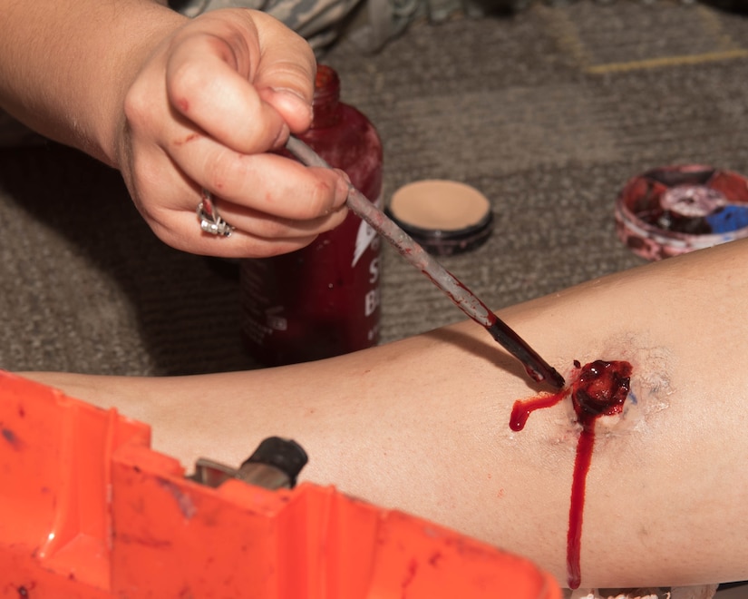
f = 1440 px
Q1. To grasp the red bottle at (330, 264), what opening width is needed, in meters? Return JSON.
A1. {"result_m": 0.068}

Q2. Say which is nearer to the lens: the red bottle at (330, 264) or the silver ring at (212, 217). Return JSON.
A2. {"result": "silver ring"}

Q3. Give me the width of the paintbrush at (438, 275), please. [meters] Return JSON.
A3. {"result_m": 0.006}

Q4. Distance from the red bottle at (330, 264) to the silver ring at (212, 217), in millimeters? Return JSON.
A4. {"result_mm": 192}

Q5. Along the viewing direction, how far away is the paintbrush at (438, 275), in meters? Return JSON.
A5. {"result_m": 0.529}

